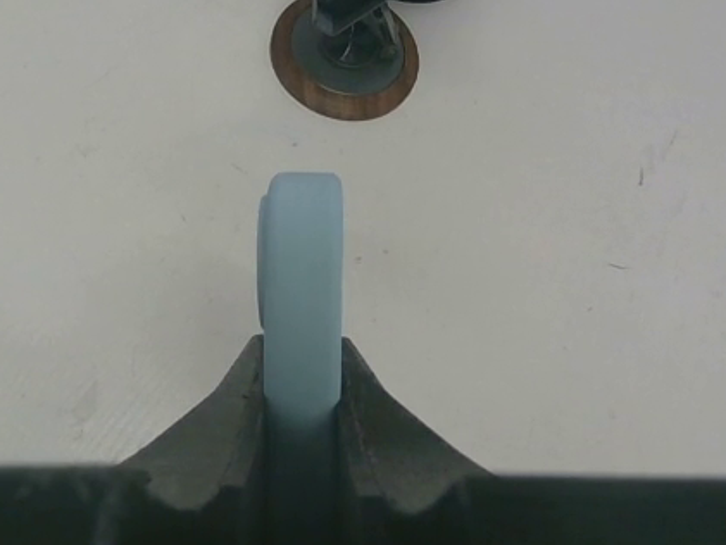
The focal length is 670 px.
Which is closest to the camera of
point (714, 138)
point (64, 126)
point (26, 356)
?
point (26, 356)

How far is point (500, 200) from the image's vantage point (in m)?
0.41

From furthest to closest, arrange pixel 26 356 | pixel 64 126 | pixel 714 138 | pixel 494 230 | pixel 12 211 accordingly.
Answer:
1. pixel 714 138
2. pixel 494 230
3. pixel 64 126
4. pixel 12 211
5. pixel 26 356

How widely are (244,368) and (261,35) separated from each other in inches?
13.31

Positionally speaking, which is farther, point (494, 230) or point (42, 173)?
point (494, 230)

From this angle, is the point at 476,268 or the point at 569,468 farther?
the point at 476,268

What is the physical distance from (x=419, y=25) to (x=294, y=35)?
0.09m

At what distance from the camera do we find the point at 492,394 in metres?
0.37

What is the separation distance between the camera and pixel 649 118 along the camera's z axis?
464 mm

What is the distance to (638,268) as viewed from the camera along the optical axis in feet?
1.38

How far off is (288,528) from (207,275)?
26.7cm

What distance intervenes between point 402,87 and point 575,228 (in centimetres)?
13.6

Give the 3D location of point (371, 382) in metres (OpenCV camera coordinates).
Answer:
(0.001, 0.018, 0.112)

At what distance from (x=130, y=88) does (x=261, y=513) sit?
0.34m

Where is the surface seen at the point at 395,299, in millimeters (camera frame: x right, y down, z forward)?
(17, 15, 374)

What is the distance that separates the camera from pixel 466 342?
37.5cm

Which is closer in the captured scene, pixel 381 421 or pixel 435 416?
pixel 381 421

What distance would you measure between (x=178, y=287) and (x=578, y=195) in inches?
9.84

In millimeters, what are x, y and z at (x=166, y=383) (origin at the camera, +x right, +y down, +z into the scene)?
(-98, 55, 328)

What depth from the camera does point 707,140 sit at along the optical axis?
47.0cm

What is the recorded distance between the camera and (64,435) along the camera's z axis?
30.8 centimetres

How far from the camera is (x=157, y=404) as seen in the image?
32.4 cm

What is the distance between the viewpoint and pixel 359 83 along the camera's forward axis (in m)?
0.41
